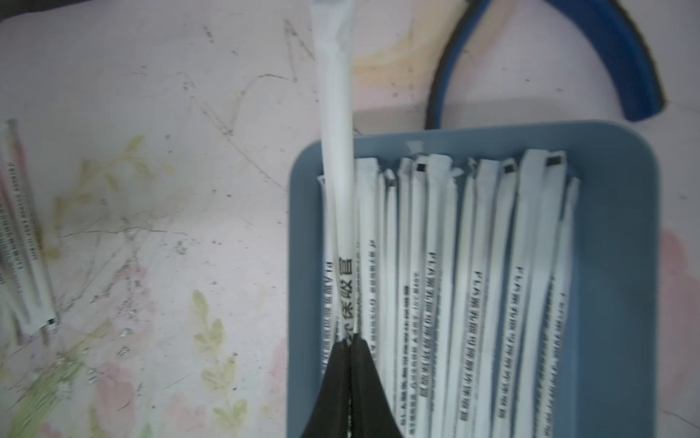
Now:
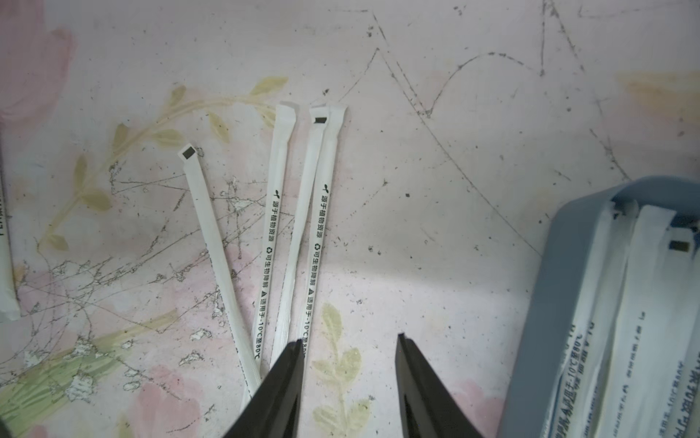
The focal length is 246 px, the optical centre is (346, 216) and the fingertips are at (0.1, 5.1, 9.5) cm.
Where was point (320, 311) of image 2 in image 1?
[191, 296]
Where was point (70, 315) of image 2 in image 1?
[50, 338]
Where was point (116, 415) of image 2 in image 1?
[86, 405]
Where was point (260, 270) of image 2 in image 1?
[151, 276]
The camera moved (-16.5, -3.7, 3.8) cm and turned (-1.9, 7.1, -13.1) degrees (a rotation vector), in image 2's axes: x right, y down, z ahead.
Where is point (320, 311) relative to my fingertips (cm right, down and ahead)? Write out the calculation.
Same point in image 1: (191, 296)
Lens distortion: small
With the camera's turn undone = (191, 296) rotated by (1.9, -7.1, 13.1) degrees = (131, 250)
Shift in x = 131 - 320 = -189 px
Pixels from centre = 131 - 346 = -215 px
Depth = (focal length × move right - pixels from centre × move ahead) / shift = (246 × (-16.5) - (-215) × 3.8) / (-189) = (-4059 - (-817)) / (-189) = -3242 / (-189) = 17.2 cm
Right of the camera ≈ -1.8 cm
Down from the camera ≈ 6.2 cm
From the fingertips = (right, down, depth) - fingertips = (-1.8, 6.2, 17.2) - (0.1, 5.1, 9.5) = (-1.9, 1.1, 7.7) cm
Between the fingers? no
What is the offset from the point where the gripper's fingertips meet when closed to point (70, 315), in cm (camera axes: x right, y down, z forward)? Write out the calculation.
Same point in image 1: (50, 338)
Lens distortion: small
With the camera's turn undone = (50, 338) rotated by (1.9, -7.1, 13.1) degrees = (-58, 264)
Shift in x = -58 - 70 = -128 px
Pixels from centre = -58 - 346 = -404 px
Depth = (focal length × move right - pixels from centre × move ahead) / shift = (246 × (-16.5) - (-404) × 3.8) / (-128) = (-4059 - (-1535.2)) / (-128) = -2523.8 / (-128) = 19.7 cm
Right of the camera ≈ -22.2 cm
Down from the camera ≈ 7.4 cm
From the fingertips = (right, down, depth) - fingertips = (-22.2, 7.4, 19.7) - (0.1, 5.1, 9.5) = (-22.3, 2.3, 10.2) cm
Between the fingers? no
